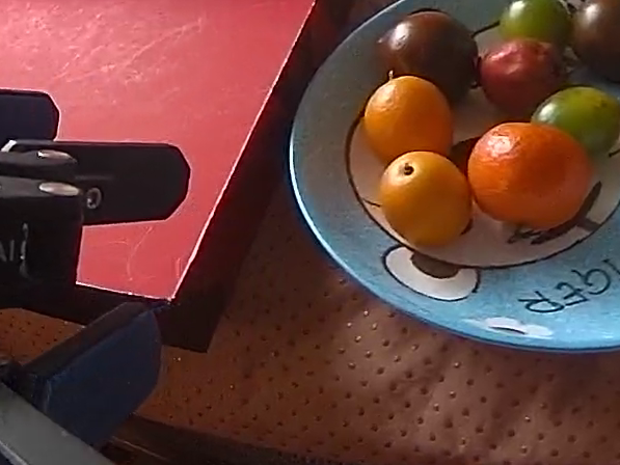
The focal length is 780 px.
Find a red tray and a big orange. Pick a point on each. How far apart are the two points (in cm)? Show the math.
Red tray: pixel (167, 22), depth ≈ 38.4 cm
Big orange: pixel (531, 171), depth ≈ 24.7 cm
Gap in the image plane ≈ 17.8 cm
Depth gap = 38.4 − 24.7 = 13.7 cm
Distance = √(gap in the image plane² + depth gap²) = √(17.8² + 13.7²) = 22.5 cm
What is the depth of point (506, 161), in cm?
24.9
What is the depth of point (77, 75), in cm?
36.8
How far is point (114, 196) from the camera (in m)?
0.17
